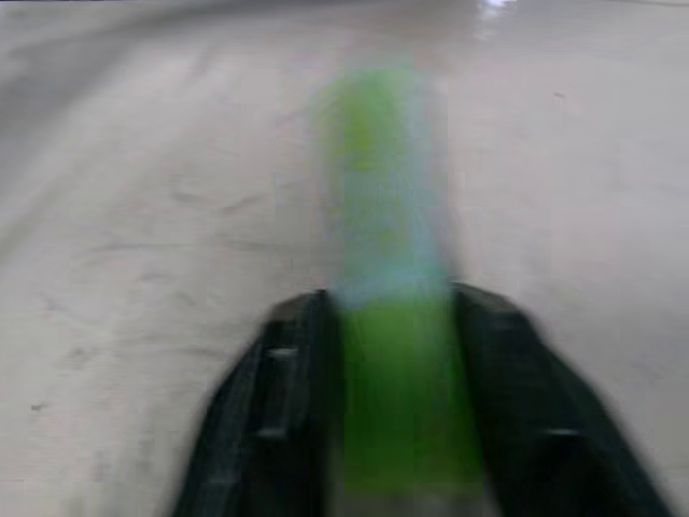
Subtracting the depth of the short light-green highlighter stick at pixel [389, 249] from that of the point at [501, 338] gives -2.3 cm.
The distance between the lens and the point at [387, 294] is 8.9 cm.
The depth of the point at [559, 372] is 6.6 cm.
